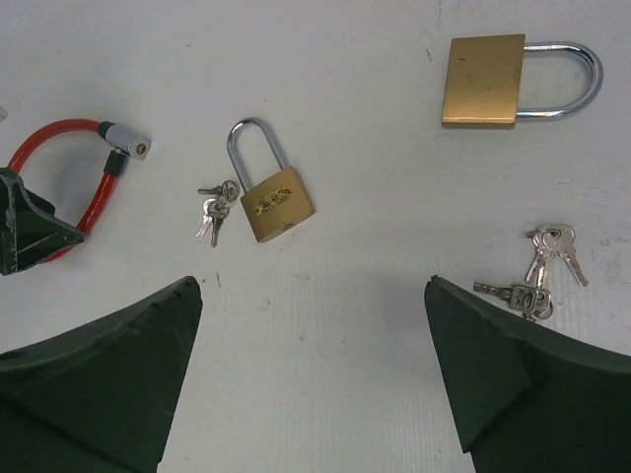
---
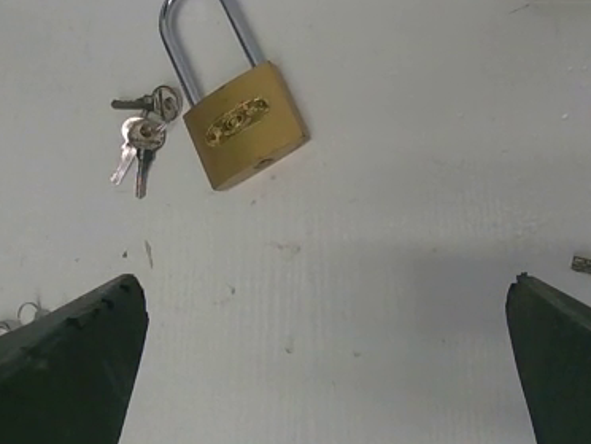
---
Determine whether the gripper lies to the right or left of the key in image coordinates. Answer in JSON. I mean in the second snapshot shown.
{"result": "right"}

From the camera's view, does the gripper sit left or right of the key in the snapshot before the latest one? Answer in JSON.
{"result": "left"}

